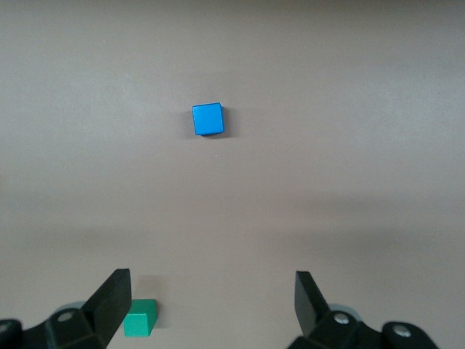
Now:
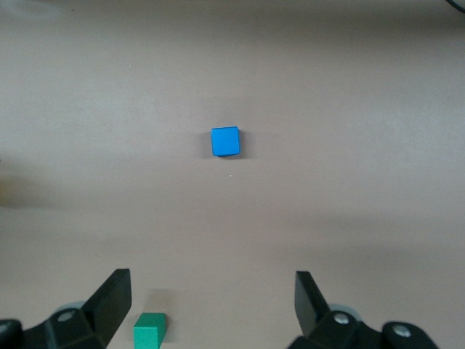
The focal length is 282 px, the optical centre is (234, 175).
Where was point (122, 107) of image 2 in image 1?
[98, 87]
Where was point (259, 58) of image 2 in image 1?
[242, 28]
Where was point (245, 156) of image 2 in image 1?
[231, 135]
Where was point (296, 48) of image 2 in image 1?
[280, 16]
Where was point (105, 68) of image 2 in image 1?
[77, 45]
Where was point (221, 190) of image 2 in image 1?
[206, 172]
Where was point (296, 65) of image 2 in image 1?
[282, 34]
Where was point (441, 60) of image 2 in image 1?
[437, 24]
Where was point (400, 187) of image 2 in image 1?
[394, 162]
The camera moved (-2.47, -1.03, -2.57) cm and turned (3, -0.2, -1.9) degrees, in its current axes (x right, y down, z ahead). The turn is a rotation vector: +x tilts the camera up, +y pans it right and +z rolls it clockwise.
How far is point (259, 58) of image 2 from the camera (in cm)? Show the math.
In image 1: (242, 28)
Lens distortion: small
Corrected for the turn = (242, 28) rotated by (-3, 0.2, 1.9) degrees = (247, 47)
Parallax in x = 247 - 259 = -12 px
Pixels from centre = 247 - 234 = 13 px
Depth = (focal length * move right - pixels from centre * move ahead) / parallax = (282 * (-2.47) - 13 * (-2.57)) / (-12) = (-696.54 - (-33.41)) / (-12) = -663.13 / (-12) = 55.3 cm
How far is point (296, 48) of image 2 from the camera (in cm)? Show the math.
In image 1: (280, 16)
Lens distortion: small
Corrected for the turn = (280, 16) rotated by (-3, 0.2, 1.9) degrees = (285, 36)
Parallax in y = 36 - 48 = -12 px
Pixels from centre = 36 - 175 = -139 px
Depth = (focal length * move down - pixels from centre * move ahead) / parallax = (282 * (-1.03) - (-139) * (-2.57)) / (-12) = (-290.46 - 357.23) / (-12) = -647.69 / (-12) = 54.0 cm
